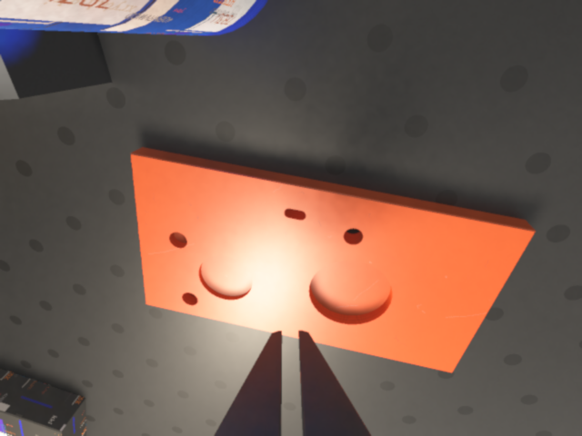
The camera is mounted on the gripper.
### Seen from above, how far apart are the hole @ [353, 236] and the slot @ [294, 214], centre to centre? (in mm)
30 mm

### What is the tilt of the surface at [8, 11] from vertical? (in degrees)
0 degrees

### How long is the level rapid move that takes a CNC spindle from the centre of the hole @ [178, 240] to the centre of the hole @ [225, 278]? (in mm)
33 mm

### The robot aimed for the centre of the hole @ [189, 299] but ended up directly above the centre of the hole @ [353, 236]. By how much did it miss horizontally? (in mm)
104 mm

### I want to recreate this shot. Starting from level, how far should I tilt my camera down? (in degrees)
61 degrees

